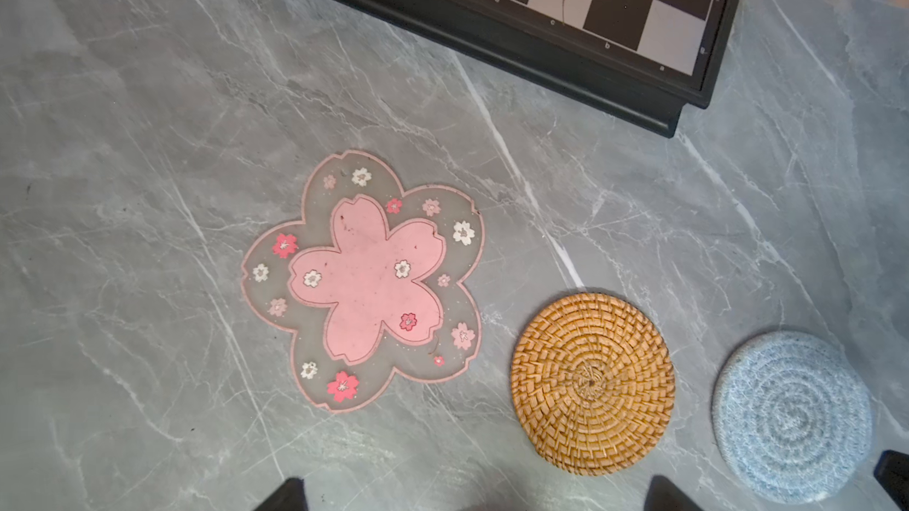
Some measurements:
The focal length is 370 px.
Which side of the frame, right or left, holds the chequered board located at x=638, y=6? Right.
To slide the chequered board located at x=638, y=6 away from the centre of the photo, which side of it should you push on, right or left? Left.
